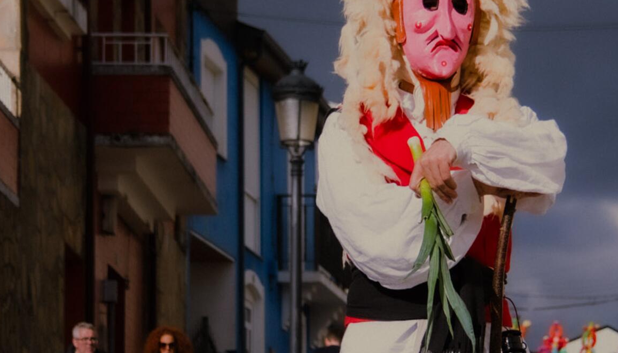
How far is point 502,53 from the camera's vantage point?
17.9ft

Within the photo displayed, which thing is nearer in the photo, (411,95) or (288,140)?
(411,95)

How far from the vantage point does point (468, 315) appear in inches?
193

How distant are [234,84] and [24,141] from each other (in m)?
13.5

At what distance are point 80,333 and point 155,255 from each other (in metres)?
9.98

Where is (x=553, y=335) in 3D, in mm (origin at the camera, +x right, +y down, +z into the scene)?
(4283, 2785, 32957)

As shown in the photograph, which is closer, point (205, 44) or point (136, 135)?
point (136, 135)

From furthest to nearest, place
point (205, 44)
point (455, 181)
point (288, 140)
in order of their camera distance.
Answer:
point (205, 44)
point (288, 140)
point (455, 181)

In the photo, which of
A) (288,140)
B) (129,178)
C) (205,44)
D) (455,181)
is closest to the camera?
(455,181)

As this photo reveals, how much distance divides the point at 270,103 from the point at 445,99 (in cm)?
2738

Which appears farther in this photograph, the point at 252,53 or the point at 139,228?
the point at 252,53

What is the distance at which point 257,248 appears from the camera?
103 ft

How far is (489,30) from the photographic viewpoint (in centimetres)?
547

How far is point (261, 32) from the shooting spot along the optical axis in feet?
101

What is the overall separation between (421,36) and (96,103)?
14.5m

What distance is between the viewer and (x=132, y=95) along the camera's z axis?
1960 cm

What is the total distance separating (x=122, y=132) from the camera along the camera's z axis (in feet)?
64.6

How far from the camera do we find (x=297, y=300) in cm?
1665

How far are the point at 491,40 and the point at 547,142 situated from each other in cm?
53

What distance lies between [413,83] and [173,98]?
1450 centimetres

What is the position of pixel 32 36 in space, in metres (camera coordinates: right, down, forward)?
(-2.50, -1.27, 17.25)

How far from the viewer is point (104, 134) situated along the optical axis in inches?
773

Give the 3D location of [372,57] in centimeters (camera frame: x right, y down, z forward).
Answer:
(18, -34, 535)
